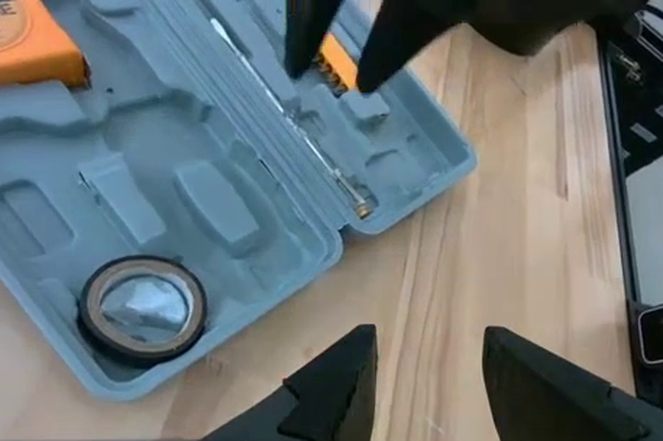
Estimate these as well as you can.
- Vertical direction from the gripper axis to the tape measure at column 2, row 44 in wrist view: up
- the tape measure at column 2, row 44 side relative to gripper (left/right): left
- the tool case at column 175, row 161 left/right from fingers: left by 11.5 cm
- vertical aim offset for the tool case, gripper frame: up by 2.6 cm
- the tape measure at column 2, row 44 along-axis offset from the jaw tips: 10.5 cm
